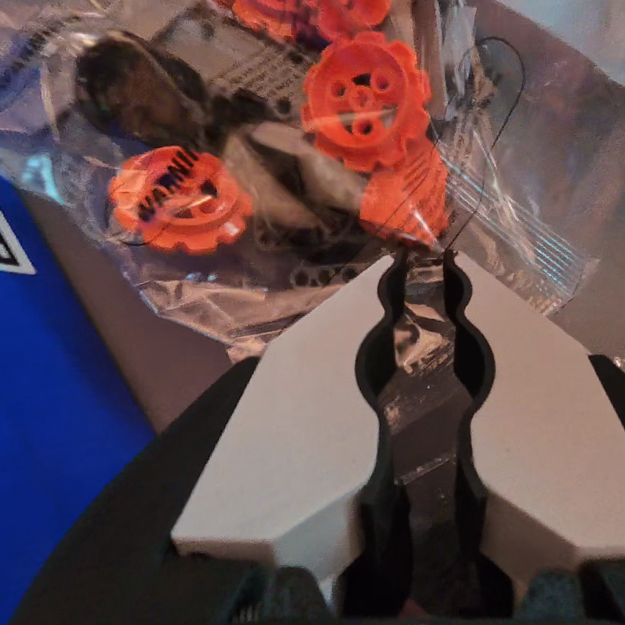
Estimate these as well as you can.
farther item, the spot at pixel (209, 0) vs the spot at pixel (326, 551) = spot at pixel (209, 0)
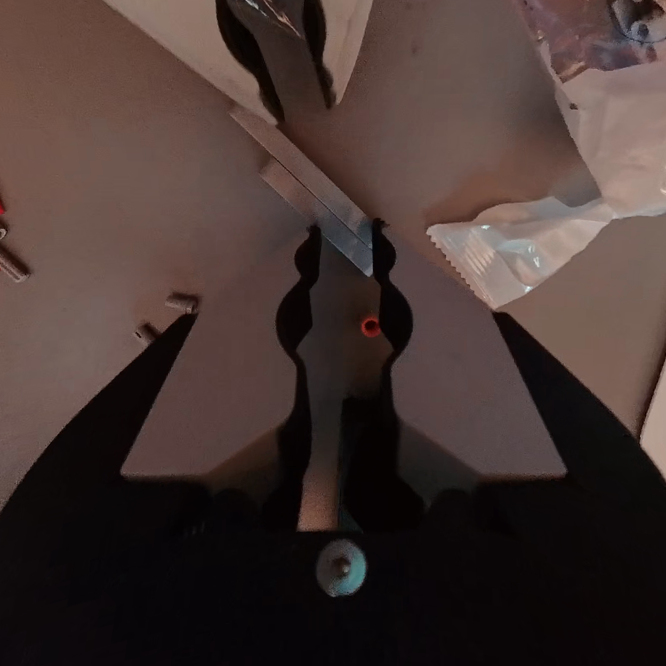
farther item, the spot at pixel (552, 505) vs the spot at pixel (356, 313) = spot at pixel (356, 313)
